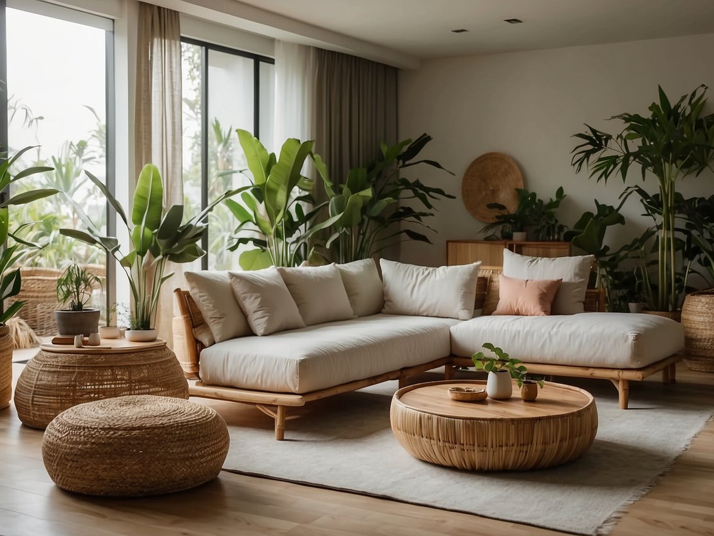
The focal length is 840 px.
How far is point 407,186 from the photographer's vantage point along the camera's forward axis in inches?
290

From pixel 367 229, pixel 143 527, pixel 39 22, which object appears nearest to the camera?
pixel 143 527

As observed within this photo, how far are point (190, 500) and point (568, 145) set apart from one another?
555 centimetres

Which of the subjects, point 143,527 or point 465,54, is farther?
point 465,54

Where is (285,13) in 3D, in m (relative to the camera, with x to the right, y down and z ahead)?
(-0.54, -1.92, 6.34)

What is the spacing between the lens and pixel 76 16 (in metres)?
5.59

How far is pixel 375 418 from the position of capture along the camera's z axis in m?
4.55

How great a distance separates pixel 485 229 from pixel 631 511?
16.5 feet

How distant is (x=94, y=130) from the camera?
5.81 meters

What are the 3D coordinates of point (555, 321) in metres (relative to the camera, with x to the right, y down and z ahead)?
(1.20, 0.32, 5.09)

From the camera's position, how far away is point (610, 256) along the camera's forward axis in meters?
7.26

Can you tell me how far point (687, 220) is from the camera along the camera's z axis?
6.95 m

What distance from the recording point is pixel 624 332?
476 cm

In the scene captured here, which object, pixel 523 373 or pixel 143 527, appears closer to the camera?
pixel 143 527

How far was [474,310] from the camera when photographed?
5972mm

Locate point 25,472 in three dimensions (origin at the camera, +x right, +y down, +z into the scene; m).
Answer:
(-1.40, 0.86, 3.54)

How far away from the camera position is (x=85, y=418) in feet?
10.8

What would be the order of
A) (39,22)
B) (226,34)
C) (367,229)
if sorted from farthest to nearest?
(367,229)
(226,34)
(39,22)

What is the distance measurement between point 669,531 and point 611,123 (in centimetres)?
525

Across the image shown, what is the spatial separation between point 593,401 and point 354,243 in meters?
4.07

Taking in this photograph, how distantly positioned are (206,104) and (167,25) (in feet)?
2.75

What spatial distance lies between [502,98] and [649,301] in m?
2.44

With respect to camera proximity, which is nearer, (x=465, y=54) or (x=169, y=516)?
(x=169, y=516)
